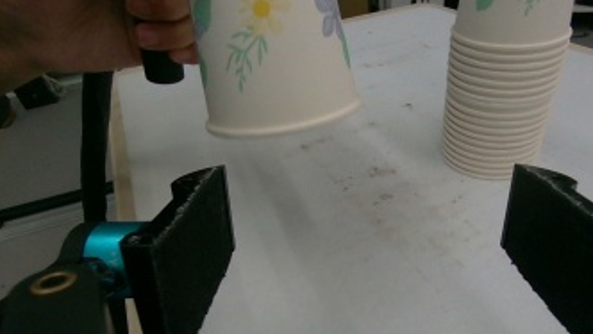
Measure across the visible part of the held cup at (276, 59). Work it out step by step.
Actual size ≈ 5.7 cm
Opposite edges: (201, 70), (346, 50)
Apparent size = √((346 - 201)² + (70 - 50)²) = 146 px
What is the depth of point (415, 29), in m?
0.565
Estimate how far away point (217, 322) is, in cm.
20.6
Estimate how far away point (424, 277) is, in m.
0.218
